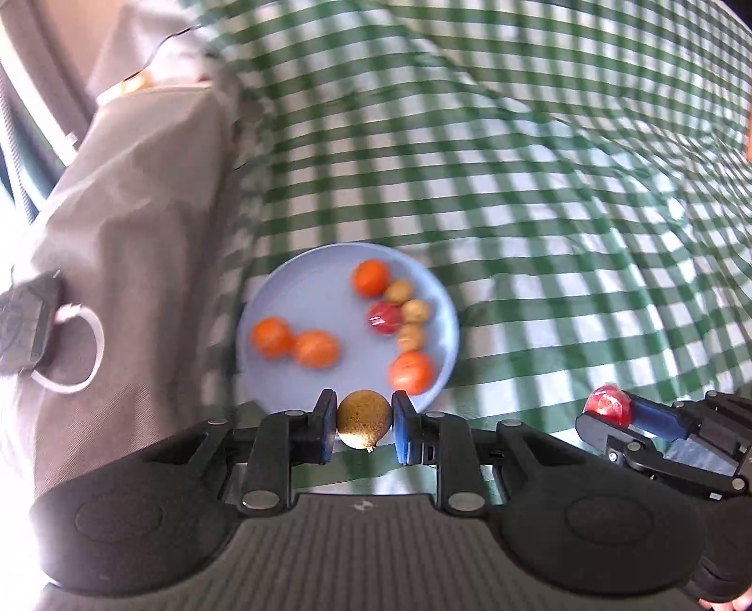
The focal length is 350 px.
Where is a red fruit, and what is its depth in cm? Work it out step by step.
Position in the image: (385, 317)
Endpoints: (367, 317), (402, 317)
Span in the image = 402 - 367 = 35 px
Real span ≈ 3.1 cm
Depth = focal length × real span / span in the image = 350 × 3.1 / 35 = 31.0 cm
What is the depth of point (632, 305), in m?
0.32
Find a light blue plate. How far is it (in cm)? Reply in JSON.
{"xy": [309, 291], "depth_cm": 34.8}
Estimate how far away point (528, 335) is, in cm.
32.1
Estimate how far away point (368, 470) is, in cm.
27.0
